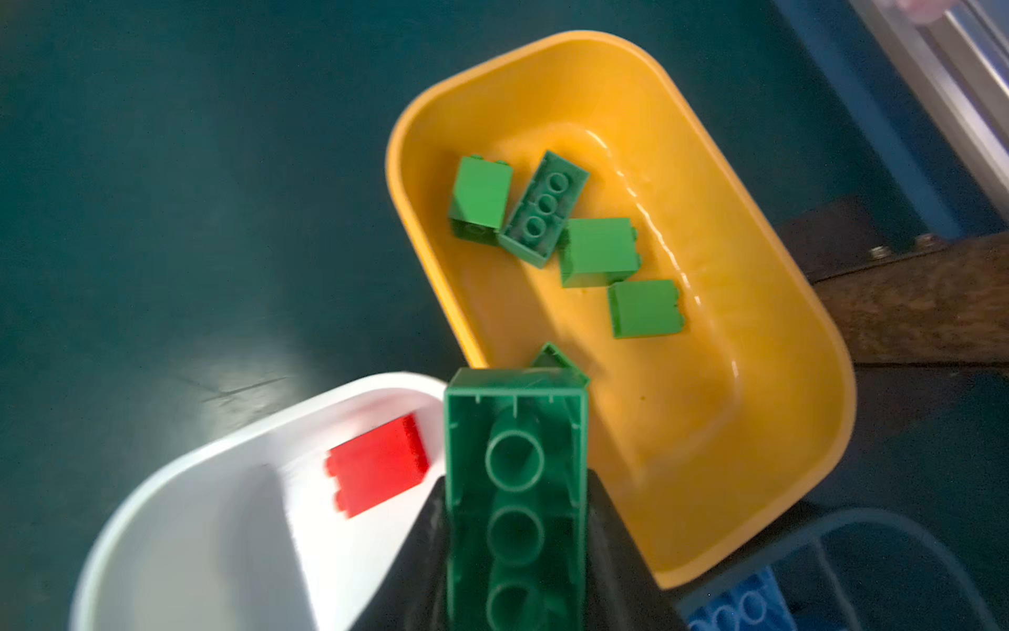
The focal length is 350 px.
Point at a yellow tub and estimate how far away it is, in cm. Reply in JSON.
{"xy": [723, 406], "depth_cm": 21.9}
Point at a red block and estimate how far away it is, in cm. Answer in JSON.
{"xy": [376, 465], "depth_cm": 17.4}
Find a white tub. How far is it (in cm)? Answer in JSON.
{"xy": [226, 548], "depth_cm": 17.1}
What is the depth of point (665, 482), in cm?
20.4
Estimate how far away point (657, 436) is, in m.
0.214
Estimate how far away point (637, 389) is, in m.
0.220
